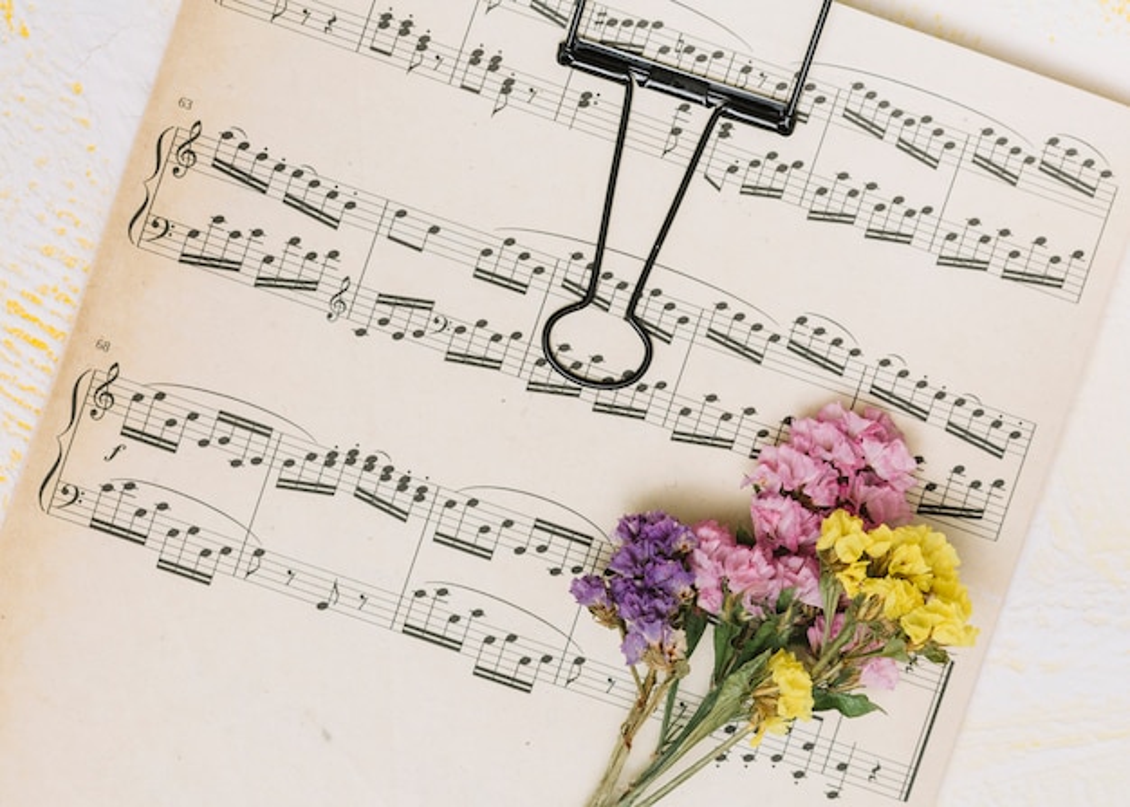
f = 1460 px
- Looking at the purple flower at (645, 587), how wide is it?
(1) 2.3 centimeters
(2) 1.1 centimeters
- (1)
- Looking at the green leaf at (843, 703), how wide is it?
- 0.5 centimeters.
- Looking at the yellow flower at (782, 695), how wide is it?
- 1.0 centimeters.
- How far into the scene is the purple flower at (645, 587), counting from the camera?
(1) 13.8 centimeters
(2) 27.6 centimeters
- (2)
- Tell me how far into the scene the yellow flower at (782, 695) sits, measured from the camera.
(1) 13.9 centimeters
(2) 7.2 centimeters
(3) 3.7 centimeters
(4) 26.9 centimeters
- (4)
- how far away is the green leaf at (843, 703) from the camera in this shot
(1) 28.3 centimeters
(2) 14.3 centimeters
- (1)
